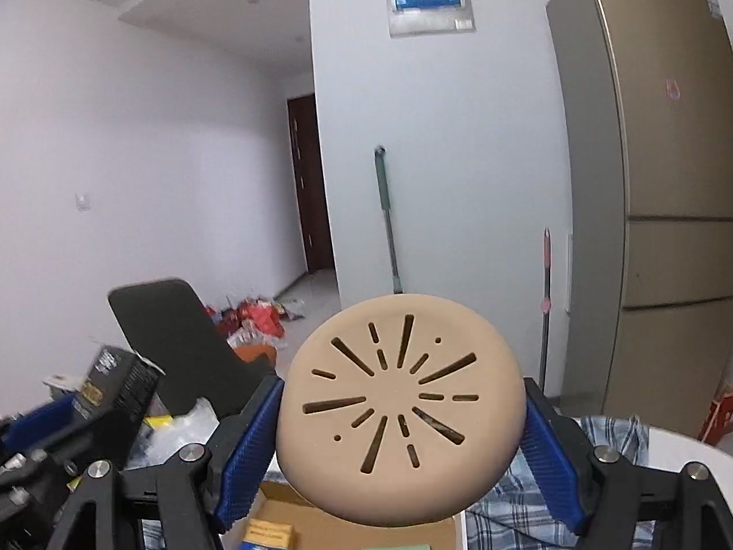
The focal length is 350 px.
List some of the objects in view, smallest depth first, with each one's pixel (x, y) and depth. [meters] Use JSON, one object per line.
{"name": "white plastic bag", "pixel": [198, 426], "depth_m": 0.441}
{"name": "dark gray chair", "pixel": [165, 322], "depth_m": 0.863}
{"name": "red plastic bag", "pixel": [265, 317], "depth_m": 2.399}

